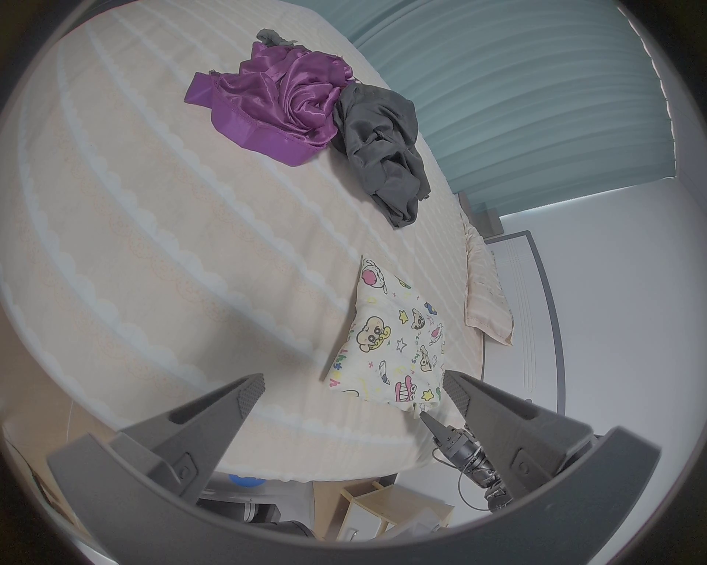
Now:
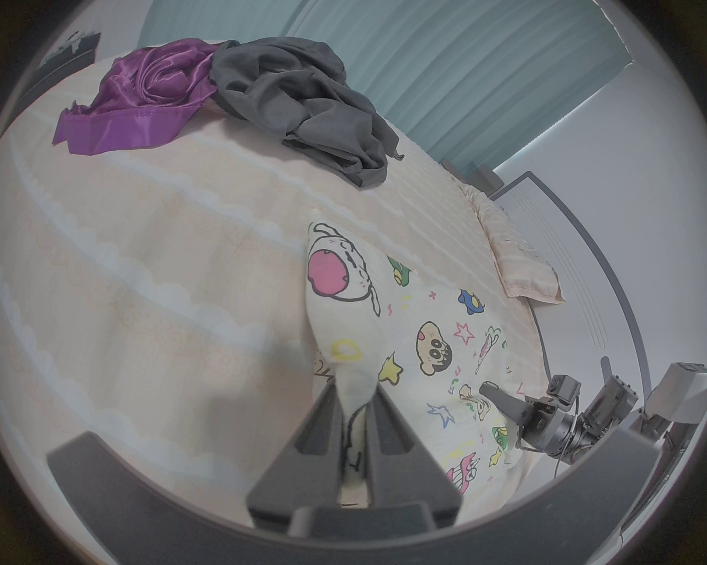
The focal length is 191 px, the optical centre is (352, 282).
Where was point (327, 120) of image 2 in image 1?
[395, 187]
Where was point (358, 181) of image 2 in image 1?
[395, 224]
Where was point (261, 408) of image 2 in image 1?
[341, 333]
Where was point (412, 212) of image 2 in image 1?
[419, 249]
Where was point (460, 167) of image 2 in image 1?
[472, 203]
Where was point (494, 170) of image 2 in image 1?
[500, 217]
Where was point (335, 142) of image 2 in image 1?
[394, 202]
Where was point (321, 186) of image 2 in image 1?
[376, 225]
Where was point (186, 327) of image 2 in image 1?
[321, 294]
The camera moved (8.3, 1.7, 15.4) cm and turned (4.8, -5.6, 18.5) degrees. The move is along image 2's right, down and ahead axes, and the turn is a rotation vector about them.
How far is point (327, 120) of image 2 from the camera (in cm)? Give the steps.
Match in image 1: (395, 187)
Lens distortion: too large to triangulate
Depth by eye ≈ 17.3 cm
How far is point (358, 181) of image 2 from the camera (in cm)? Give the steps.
Match in image 1: (395, 224)
Lens distortion: too large to triangulate
Depth by eye ≈ 23.7 cm
